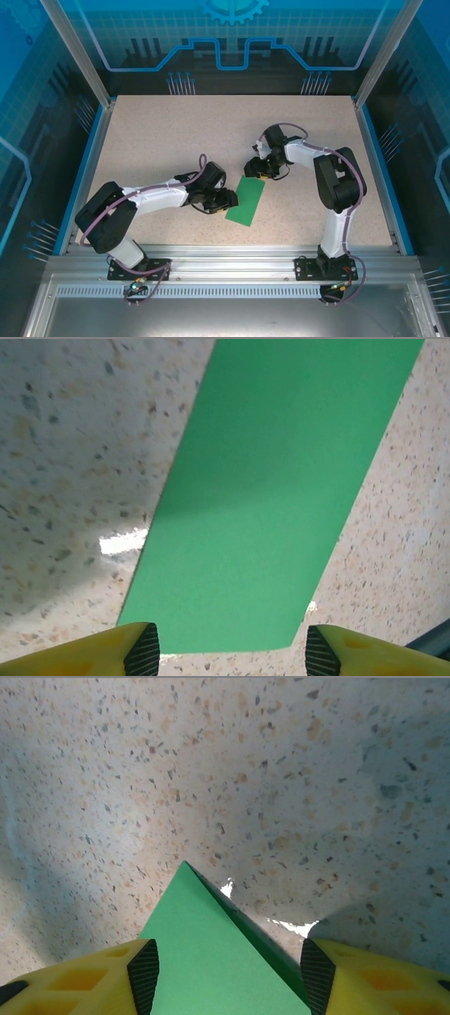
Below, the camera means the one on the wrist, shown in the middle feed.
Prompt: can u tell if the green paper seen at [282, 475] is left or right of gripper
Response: right

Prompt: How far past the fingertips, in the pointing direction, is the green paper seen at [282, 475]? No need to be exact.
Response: 6cm

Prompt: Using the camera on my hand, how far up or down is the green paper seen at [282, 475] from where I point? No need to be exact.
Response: up: 2cm

